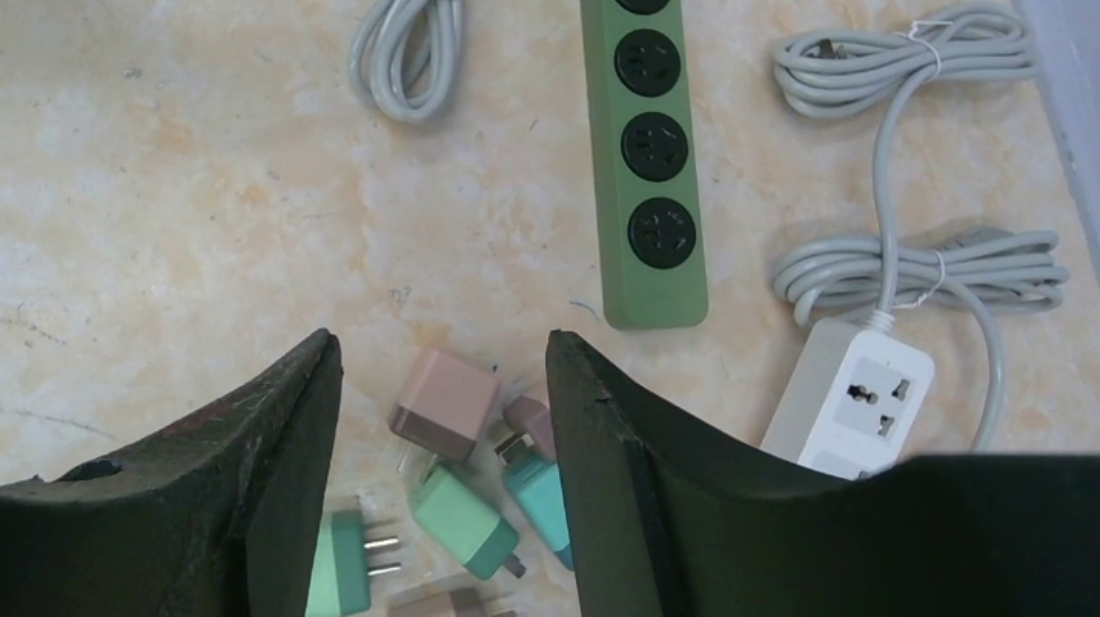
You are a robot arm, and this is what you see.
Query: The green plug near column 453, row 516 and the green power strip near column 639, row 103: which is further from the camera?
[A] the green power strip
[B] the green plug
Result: A
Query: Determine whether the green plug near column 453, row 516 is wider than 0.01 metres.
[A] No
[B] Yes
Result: B
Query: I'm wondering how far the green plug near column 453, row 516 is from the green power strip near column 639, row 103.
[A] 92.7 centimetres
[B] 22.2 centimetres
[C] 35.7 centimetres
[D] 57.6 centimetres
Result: B
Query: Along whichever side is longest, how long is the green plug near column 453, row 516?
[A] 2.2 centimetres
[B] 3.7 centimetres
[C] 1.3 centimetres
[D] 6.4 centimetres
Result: D
